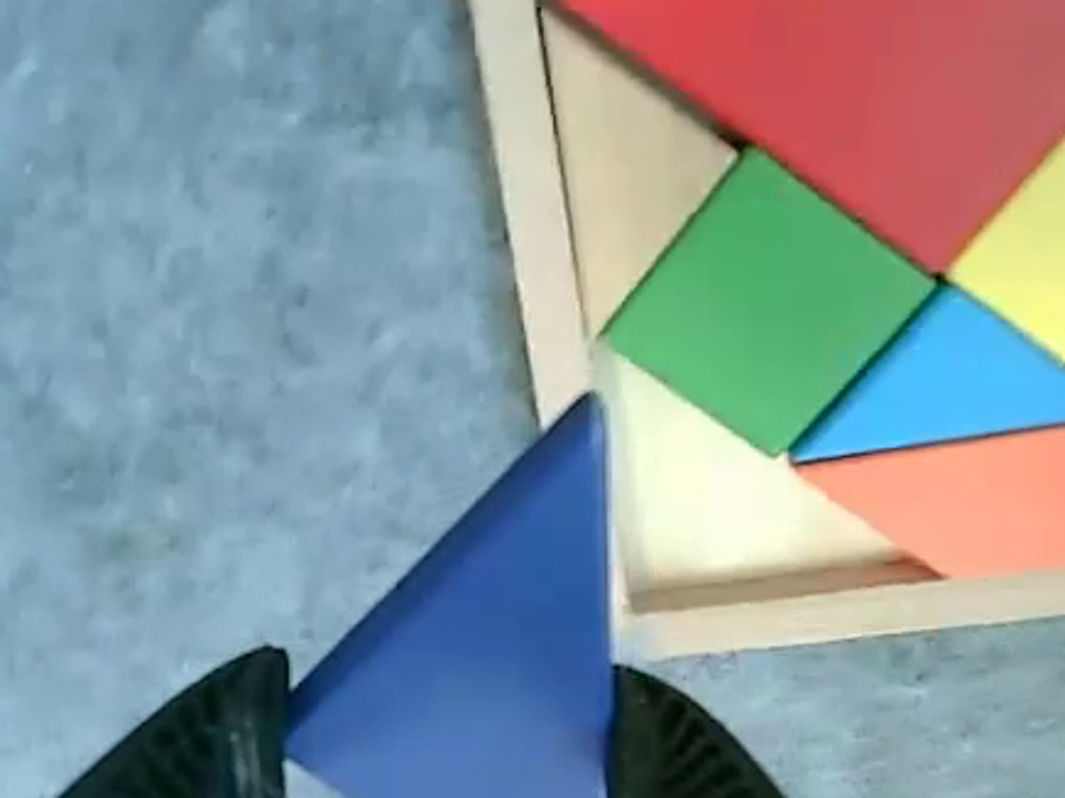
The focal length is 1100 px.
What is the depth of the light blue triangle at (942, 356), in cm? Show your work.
True size ≈ 2.3 cm
Opposite edges: (933, 294), (955, 439)
Apparent size = √((955 - 933)² + (439 - 294)²) = 147 px
Distance from the camera = focal length × true size / apparent size = 1100 × 2.3 / 147 = 17.2 cm
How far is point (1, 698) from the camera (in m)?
0.221
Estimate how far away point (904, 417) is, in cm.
17.1
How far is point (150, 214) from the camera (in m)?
0.179
